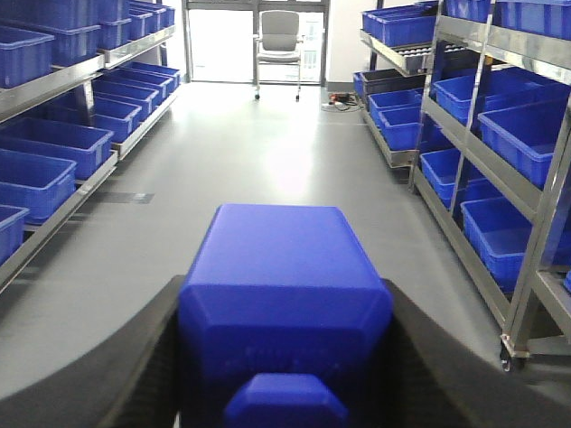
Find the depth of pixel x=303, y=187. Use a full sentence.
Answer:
Seen from the camera, pixel x=303, y=187 lies at a depth of 2.72 m.
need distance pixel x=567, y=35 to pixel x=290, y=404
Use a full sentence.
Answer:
The actual distance between pixel x=567, y=35 and pixel x=290, y=404 is close to 1.51 m.
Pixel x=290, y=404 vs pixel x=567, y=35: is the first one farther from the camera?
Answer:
No
